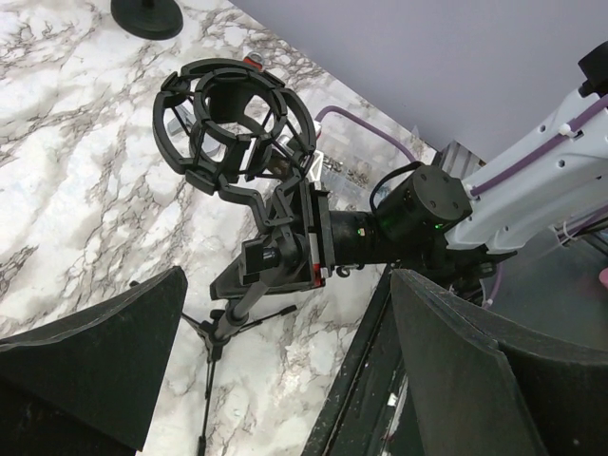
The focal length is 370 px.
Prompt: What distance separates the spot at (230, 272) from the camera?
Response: 32.0 cm

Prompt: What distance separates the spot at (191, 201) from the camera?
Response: 50.1 cm

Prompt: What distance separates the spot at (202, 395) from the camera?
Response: 40.8 cm

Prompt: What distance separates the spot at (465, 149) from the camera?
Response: 76.4 cm

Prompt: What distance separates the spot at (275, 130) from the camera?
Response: 21.4 cm

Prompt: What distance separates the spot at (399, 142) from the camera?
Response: 70.7 cm

